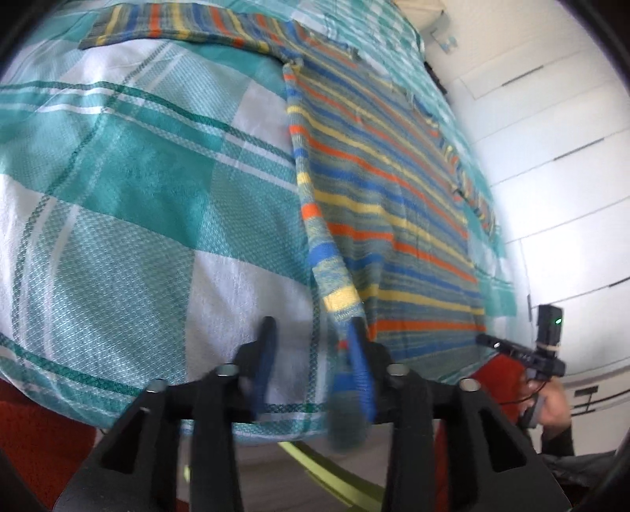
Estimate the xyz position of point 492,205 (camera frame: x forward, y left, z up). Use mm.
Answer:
(569, -543, 168)

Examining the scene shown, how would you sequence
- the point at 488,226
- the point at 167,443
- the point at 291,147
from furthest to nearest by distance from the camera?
the point at 488,226
the point at 291,147
the point at 167,443

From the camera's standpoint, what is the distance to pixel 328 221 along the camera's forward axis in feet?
0.557

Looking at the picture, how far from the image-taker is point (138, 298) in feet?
0.279

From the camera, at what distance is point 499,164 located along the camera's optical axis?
43.63 inches

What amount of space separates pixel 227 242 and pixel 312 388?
3.72 inches

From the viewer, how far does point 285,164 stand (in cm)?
16.4

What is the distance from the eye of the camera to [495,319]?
39.4 centimetres

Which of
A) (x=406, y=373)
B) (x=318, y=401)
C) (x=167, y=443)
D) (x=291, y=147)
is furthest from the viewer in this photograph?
(x=291, y=147)

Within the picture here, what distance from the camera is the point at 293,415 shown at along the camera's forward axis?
119 millimetres

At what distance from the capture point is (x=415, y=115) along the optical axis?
381 mm

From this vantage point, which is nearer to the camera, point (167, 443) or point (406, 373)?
point (167, 443)

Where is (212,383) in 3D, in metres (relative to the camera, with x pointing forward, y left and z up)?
(0.066, 0.032, -0.039)

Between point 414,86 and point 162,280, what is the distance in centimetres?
75.3

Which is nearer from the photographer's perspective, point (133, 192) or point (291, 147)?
point (133, 192)

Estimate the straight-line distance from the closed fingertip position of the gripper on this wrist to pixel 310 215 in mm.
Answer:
69

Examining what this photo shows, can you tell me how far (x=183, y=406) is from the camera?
5.9 cm

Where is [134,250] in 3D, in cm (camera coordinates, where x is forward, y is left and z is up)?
(8.9, 8.1, 0.5)

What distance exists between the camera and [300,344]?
5.11 inches

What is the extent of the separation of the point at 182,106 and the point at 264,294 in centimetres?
13.8

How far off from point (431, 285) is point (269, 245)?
0.182 m

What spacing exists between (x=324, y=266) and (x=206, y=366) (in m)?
0.085

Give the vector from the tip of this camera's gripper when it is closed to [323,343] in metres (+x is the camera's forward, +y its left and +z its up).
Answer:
(0.007, -0.007, -0.013)

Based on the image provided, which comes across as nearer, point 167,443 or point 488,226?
point 167,443

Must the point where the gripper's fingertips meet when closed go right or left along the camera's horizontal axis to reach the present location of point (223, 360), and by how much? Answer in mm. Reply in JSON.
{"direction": "left", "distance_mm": 42}

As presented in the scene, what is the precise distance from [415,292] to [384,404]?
16.8 centimetres

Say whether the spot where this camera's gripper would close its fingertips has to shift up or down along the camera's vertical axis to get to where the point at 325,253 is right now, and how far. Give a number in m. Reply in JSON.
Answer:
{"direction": "up", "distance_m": 0.039}
